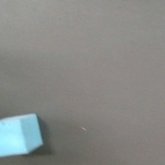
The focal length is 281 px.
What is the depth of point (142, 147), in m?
0.50
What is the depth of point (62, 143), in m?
0.52
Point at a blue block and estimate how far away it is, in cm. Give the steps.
Location: (16, 135)
Edge pixels: (11, 117), (20, 155)
Span in the image = √((20 − 11)² + (155 − 117)²) = 39 px
True span ≈ 6.4 cm
Distance from the camera = focal length × true span ÷ span in the image = 281 × 6.4 ÷ 39 = 46.1 cm
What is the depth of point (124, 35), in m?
0.47
